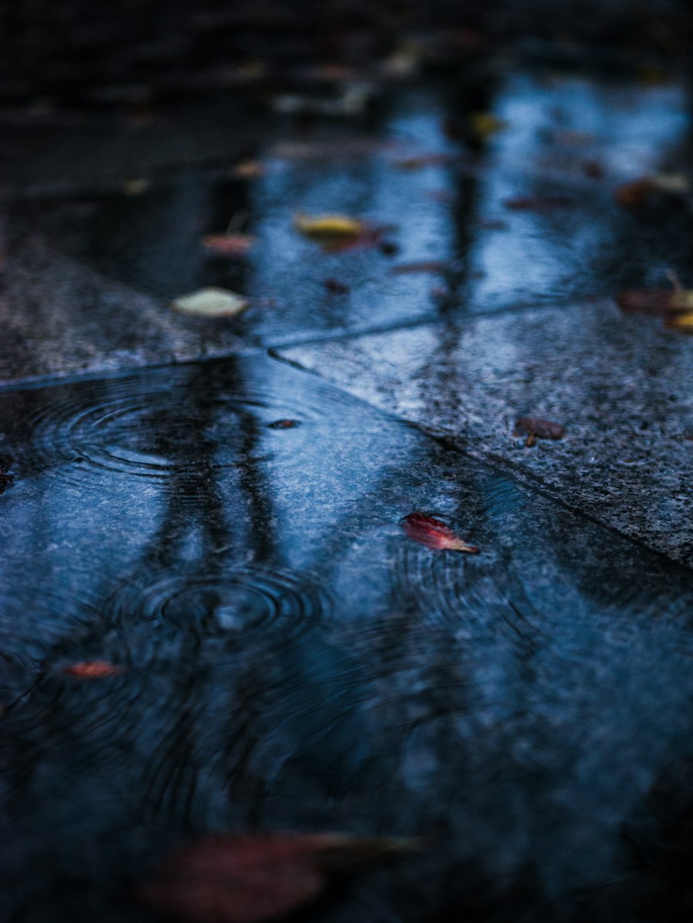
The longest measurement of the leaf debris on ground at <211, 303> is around 4.9 cm.
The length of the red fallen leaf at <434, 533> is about 3.8 cm.
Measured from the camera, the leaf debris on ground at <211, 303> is 100.7 cm away.
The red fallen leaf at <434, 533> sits 73.3 cm from the camera.
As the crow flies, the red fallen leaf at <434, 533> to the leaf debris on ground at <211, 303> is 32.9 cm.
